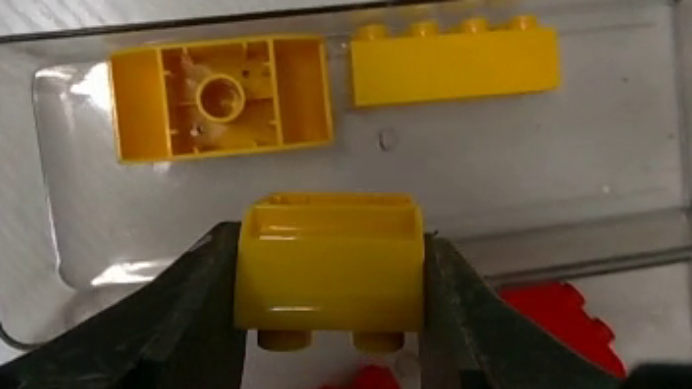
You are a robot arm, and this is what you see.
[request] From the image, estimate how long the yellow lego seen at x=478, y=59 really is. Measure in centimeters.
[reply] 6.3
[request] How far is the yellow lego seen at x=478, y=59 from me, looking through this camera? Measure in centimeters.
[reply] 23.0
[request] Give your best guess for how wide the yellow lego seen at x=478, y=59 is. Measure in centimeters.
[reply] 2.0
